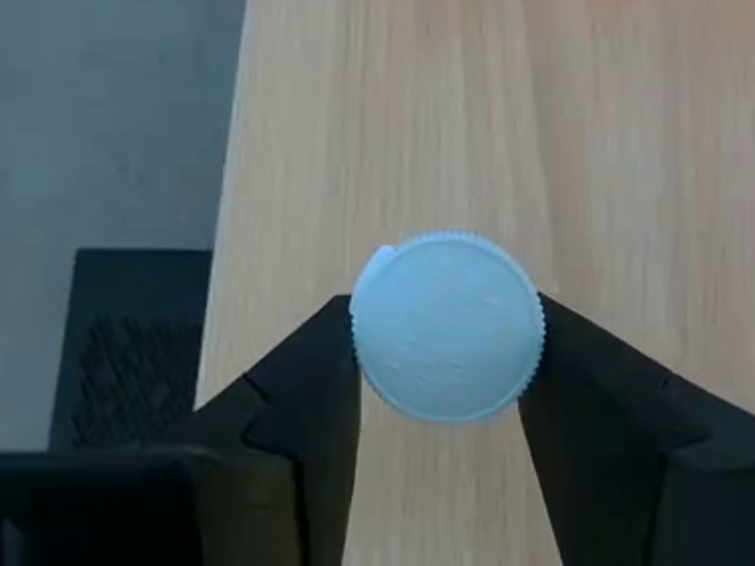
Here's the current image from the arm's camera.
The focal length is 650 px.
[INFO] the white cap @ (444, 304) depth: 8.9 centimeters
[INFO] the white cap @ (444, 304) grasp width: 2.6 centimeters
